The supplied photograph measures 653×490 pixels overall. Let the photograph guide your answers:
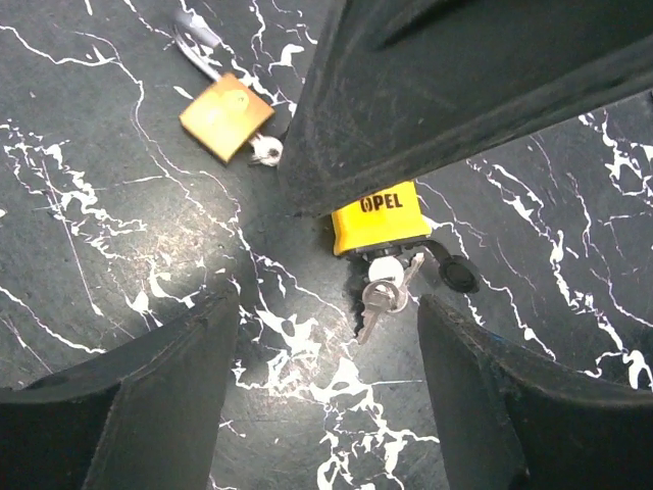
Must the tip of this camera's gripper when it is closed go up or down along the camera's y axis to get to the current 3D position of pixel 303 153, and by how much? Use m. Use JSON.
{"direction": "up", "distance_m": 0.037}

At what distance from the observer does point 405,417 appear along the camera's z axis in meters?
0.247

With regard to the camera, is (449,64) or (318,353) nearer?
(449,64)

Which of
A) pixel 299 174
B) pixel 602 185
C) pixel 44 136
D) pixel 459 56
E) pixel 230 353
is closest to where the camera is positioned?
pixel 459 56

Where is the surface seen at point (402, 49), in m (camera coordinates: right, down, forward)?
(0.013, -0.033, 0.074)

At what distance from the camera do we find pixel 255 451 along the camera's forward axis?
22.3 centimetres

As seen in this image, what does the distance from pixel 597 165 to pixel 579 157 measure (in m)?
0.017

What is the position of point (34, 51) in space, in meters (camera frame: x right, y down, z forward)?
(-0.138, -0.092, 0.209)

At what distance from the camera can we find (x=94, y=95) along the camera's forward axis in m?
0.215

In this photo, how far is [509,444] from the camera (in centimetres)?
7.2

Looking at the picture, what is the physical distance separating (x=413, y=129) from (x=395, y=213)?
150 mm

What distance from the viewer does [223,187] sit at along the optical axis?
229mm

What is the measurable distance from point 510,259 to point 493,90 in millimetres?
229

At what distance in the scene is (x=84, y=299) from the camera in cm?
20.7

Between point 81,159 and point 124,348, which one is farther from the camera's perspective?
point 81,159

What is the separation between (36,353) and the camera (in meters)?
0.200

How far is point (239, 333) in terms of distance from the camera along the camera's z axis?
225mm

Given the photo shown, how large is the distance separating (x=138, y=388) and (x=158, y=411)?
1.0cm

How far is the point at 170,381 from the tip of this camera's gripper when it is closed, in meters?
0.069

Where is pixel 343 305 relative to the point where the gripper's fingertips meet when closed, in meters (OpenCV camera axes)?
(0.010, 0.014, 0.092)

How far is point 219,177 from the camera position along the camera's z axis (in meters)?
0.229

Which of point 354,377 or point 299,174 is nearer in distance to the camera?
point 299,174

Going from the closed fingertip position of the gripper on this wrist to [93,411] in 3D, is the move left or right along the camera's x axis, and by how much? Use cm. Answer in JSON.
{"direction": "left", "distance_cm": 3.2}

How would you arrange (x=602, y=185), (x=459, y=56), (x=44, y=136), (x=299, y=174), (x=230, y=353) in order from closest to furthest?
(x=459, y=56), (x=299, y=174), (x=230, y=353), (x=44, y=136), (x=602, y=185)

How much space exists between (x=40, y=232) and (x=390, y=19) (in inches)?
7.74

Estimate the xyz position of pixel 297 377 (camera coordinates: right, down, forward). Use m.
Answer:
(-0.015, 0.070, 0.232)

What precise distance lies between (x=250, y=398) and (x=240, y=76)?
0.553ft
